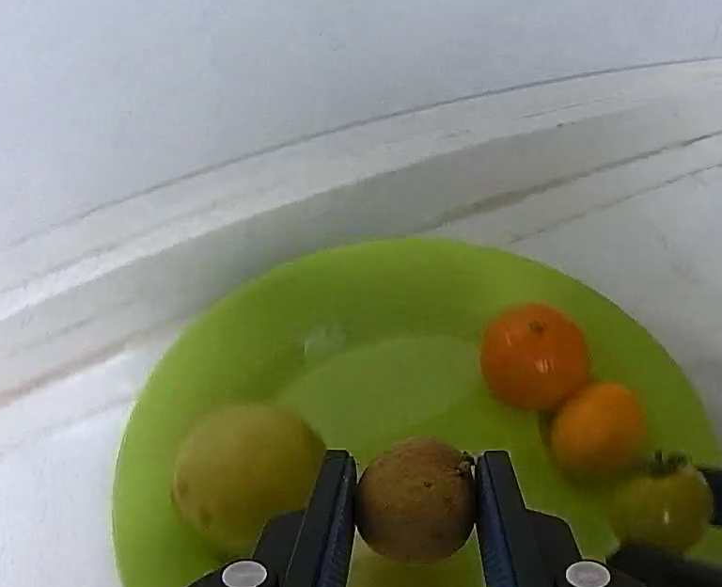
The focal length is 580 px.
Question: Estimate the camera's range to the point at (265,565).
Answer: Around 3.2 inches.

Question: Estimate the camera's range to the point at (600,129).
Answer: Around 12.5 inches.

Question: Estimate the camera's range to the point at (561,220).
Answer: Around 12.1 inches.

Question: Estimate the camera's range to the point at (332,441).
Answer: Around 8.2 inches.

Question: Estimate the camera's range to the point at (130,436).
Answer: Around 7.6 inches.

Question: Estimate the camera's range to the point at (644,558).
Answer: Around 4.7 inches.

Question: Compute the depth of the point at (11,177) in camera coordinates.
Answer: Estimated at 7.4 inches.

